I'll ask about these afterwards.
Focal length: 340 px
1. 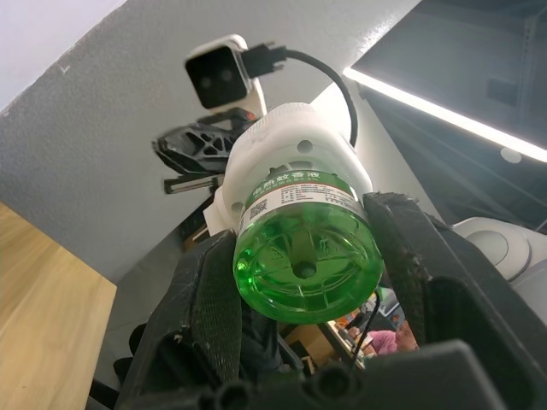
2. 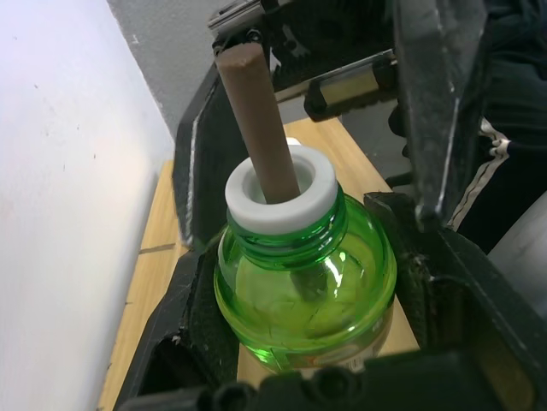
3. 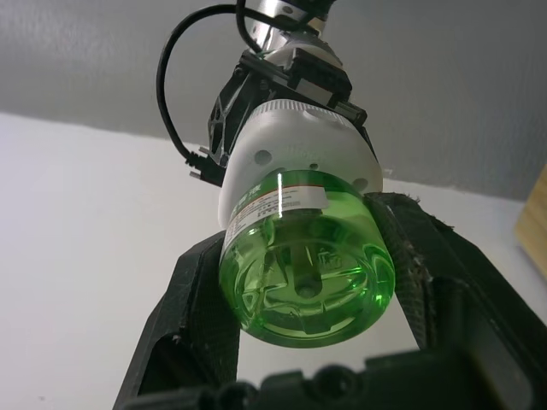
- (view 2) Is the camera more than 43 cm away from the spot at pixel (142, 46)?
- yes
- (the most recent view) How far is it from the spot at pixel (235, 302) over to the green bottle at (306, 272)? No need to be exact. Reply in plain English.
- It comes to 2 cm.
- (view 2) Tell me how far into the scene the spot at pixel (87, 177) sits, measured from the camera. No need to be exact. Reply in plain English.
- I'd estimate 37 cm.
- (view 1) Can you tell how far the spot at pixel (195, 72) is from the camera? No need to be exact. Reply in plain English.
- Depth: 23 cm.
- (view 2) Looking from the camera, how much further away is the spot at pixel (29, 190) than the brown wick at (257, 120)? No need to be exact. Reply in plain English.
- Roughly 21 cm farther from the camera.
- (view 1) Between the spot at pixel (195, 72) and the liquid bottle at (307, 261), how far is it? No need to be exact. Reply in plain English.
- It comes to 18 cm.
